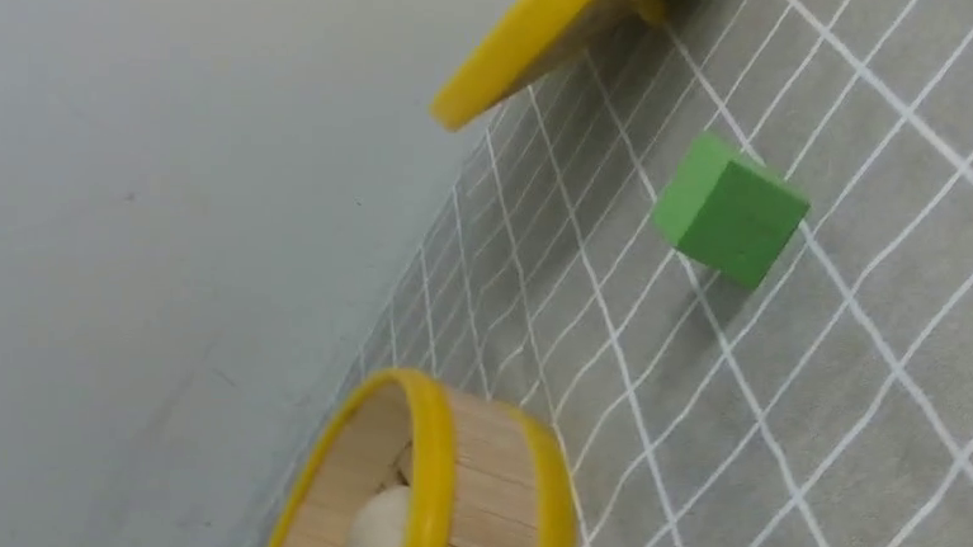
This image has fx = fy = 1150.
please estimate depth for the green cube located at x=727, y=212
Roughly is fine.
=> 39 cm
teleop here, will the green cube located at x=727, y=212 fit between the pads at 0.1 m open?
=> Yes
